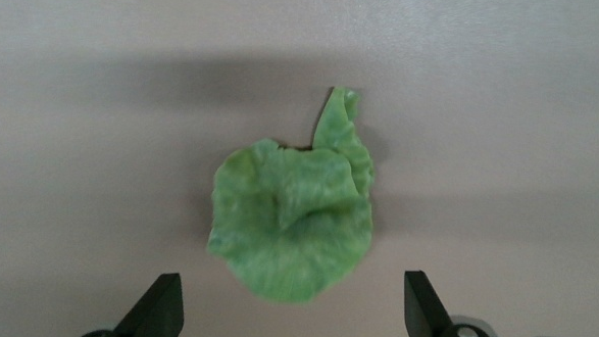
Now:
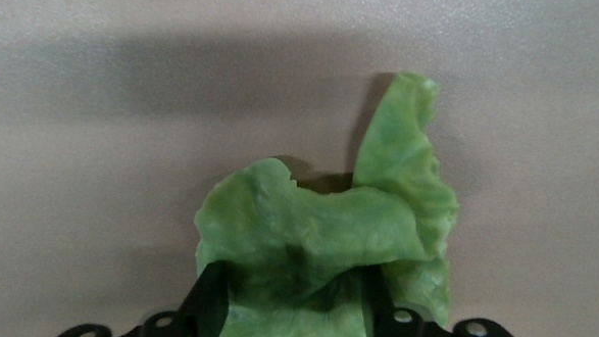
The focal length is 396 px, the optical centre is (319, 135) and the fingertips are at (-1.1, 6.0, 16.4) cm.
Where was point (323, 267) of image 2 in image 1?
[295, 206]
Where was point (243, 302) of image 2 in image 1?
[242, 229]
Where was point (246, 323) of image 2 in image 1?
[243, 242]
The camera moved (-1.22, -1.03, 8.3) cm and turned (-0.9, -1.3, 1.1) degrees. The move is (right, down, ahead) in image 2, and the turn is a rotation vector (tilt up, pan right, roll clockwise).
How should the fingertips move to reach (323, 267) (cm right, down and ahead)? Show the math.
Same point in image 1: (295, 206)
Lens distortion: small
Without the rotation = (295, 206) rotated by (0.9, 1.3, -1.1) degrees = (305, 200)
Shift in y = 200 − 267 = -67 px
Pixels from centre = 200 − 135 = 65 px
Depth = (focal length × move down − pixels from centre × move ahead) ÷ shift = (396 × (-1.03) − 65 × 8.3) ÷ (-67) = (-407.88 − 539.5) ÷ (-67) = -947.38 ÷ (-67) = 14.1 cm
Right of the camera = (x − centre x) × depth ÷ focal length = (323 − 319) × 14.1 ÷ 396 = 0.1 cm
Down from the camera = (y − centre y) × depth ÷ focal length = (267 − 135) × 14.1 ÷ 396 = 4.7 cm
Offset = (right, down, depth) − fingertips = (0.1, 4.7, 14.1) − (-1.1, 6.0, 16.4) = (1.2, -1.3, -2.3) cm
Is that point where the fingertips would close? maybe
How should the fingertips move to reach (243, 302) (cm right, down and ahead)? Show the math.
Same point in image 1: (242, 229)
Lens distortion: small
Without the rotation = (242, 229) rotated by (0.9, 1.3, -1.1) degrees = (253, 223)
Shift in y = 223 − 302 = -79 px
Pixels from centre = 223 − 135 = 88 px
Depth = (focal length × move down − pixels from centre × move ahead) ÷ shift = (396 × (-1.03) − 88 × 8.3) ÷ (-79) = (-407.88 − 730.4) ÷ (-79) = -1138.28 ÷ (-79) = 14.4 cm
Right of the camera = (x − centre x) × depth ÷ focal length = (243 − 319) × 14.4 ÷ 396 = -2.8 cm
Down from the camera = (y − centre y) × depth ÷ focal length = (302 − 135) × 14.4 ÷ 396 = 6.1 cm
Offset = (right, down, depth) − fingertips = (-2.8, 6.1, 14.4) − (-1.1, 6.0, 16.4) = (-1.7, 0.1, -2.0) cm
Is that point where the fingertips would close? yes
